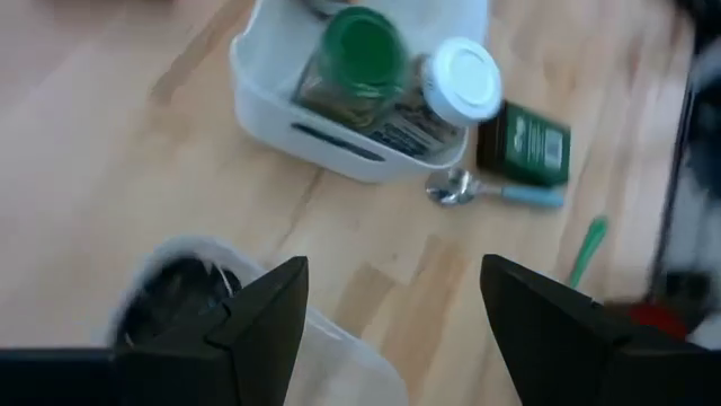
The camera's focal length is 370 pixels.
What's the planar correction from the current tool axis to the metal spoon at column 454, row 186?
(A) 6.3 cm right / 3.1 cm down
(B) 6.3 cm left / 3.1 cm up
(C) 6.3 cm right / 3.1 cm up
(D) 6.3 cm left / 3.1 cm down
(A)
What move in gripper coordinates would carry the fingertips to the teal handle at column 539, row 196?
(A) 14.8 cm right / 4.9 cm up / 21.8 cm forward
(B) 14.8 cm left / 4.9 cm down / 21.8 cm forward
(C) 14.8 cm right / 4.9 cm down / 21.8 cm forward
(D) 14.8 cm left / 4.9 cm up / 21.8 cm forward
(C)
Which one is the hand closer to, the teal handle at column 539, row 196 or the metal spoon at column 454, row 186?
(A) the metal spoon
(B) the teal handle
(A)
